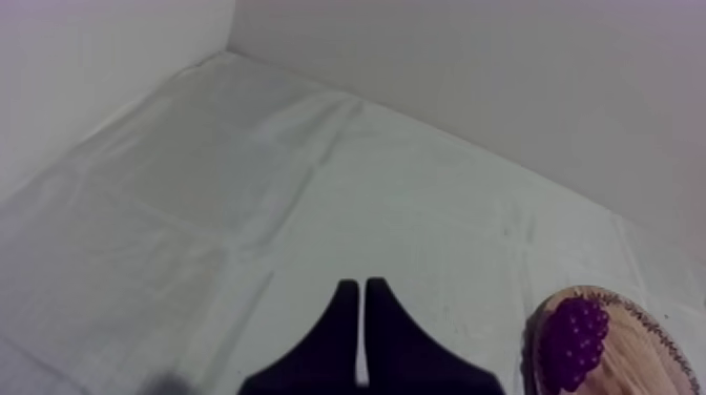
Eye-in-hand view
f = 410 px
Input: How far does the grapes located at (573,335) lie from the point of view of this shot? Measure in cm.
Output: 34.3 centimetres
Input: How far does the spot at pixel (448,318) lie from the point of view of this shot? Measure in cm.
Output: 37.7 centimetres
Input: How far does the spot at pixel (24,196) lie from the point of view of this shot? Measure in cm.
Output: 31.5 centimetres
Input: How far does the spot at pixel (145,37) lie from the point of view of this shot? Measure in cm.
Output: 45.0 centimetres
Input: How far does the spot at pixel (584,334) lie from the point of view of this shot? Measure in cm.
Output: 34.2 centimetres
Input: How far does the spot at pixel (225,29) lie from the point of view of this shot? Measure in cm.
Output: 64.1 centimetres
